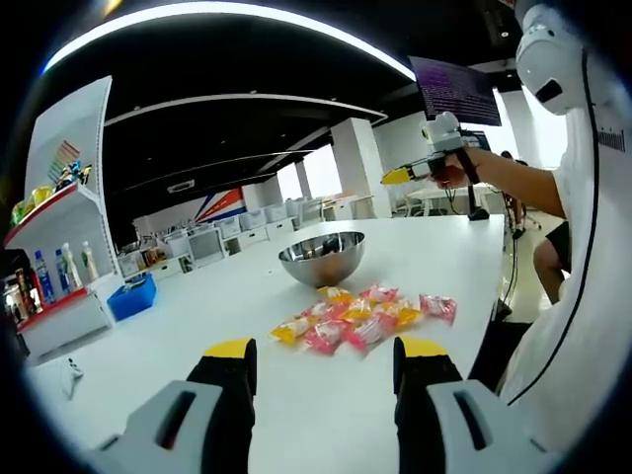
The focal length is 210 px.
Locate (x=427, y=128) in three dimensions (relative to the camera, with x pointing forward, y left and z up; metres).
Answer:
(0.315, -0.193, 0.209)

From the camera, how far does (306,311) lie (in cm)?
34.2

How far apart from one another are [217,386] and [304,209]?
2.990 m

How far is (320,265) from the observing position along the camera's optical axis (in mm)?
381

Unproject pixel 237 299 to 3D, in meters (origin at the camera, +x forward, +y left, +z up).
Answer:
(0.492, 0.223, -0.153)

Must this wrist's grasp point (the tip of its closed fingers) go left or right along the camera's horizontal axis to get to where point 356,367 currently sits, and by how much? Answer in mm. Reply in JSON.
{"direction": "right", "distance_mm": 42}

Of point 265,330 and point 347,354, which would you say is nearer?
point 347,354

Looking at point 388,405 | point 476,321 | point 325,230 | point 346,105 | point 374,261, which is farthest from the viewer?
point 346,105

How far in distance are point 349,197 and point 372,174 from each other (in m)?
0.989

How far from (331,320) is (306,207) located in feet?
9.139

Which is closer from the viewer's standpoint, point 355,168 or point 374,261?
point 374,261

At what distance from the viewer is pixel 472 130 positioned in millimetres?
818

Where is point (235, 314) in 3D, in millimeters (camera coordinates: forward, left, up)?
(413, 196, -165)

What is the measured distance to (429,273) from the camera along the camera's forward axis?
38.9 cm

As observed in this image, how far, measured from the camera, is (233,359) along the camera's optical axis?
0.079 meters

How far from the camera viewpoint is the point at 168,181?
437.4cm

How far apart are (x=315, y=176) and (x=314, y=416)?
18.491ft

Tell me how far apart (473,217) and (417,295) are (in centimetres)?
55.2

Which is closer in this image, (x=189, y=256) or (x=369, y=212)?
(x=189, y=256)

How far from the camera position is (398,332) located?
25.2cm

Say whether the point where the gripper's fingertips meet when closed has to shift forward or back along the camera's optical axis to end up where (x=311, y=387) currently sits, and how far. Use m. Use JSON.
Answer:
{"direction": "forward", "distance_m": 0.070}

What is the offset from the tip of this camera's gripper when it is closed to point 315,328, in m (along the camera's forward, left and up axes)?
(0.151, 0.009, -0.073)

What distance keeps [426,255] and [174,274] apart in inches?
94.42

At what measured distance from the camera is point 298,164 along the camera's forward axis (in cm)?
548.1

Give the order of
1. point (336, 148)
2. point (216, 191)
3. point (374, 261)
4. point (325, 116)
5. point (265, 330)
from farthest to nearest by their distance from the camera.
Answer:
point (216, 191) > point (336, 148) > point (325, 116) > point (374, 261) > point (265, 330)

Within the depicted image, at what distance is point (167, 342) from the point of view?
0.316m

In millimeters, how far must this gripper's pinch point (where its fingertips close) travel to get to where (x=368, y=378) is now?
132
